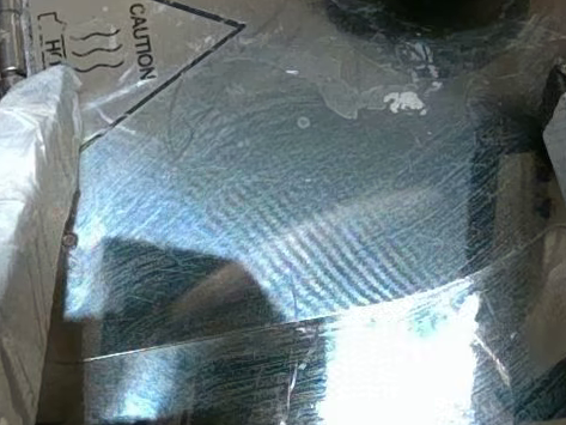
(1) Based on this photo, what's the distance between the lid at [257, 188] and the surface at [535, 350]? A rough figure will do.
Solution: Around 4 centimetres, point to point.
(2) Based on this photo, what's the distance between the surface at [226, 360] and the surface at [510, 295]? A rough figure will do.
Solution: Around 3 centimetres, point to point.
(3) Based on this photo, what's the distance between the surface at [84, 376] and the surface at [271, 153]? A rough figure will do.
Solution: Around 3 centimetres, point to point.
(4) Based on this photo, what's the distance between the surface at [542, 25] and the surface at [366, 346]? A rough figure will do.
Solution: Around 5 centimetres, point to point.
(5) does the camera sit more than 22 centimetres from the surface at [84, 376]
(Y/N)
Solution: N
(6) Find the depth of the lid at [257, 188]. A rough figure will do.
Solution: Depth: 9 centimetres.
